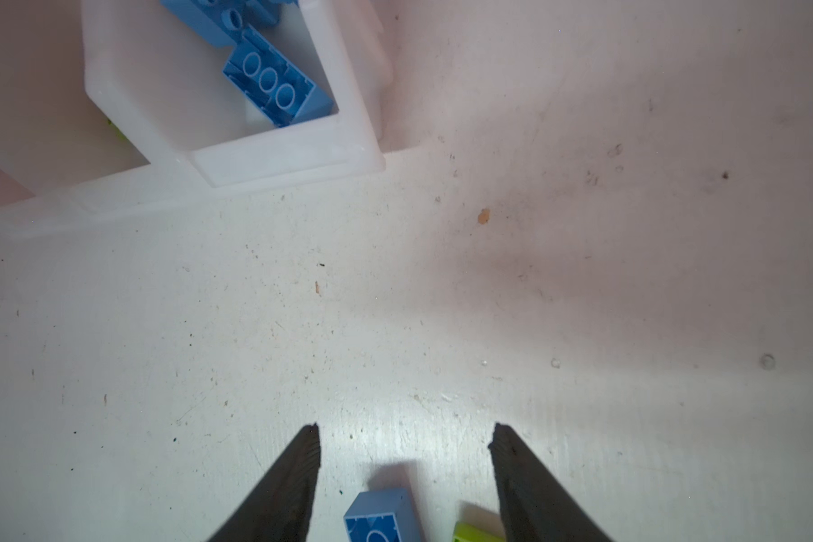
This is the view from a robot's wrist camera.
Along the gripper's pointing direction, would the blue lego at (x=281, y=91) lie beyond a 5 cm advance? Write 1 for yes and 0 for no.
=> 1
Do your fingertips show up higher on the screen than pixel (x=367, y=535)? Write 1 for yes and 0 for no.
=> 1
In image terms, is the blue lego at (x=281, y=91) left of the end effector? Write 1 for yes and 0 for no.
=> 1
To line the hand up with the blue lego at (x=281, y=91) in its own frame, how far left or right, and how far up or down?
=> left: 6.5 cm; up: 9.4 cm
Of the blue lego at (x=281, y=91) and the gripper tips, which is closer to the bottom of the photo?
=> the gripper tips
